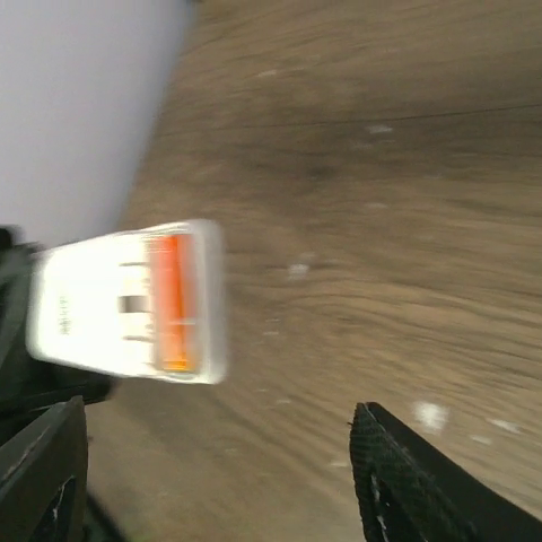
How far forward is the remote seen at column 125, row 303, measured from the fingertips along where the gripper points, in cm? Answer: 6.5
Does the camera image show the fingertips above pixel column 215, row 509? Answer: yes
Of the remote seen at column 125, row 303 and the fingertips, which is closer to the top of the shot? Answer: the remote seen at column 125, row 303
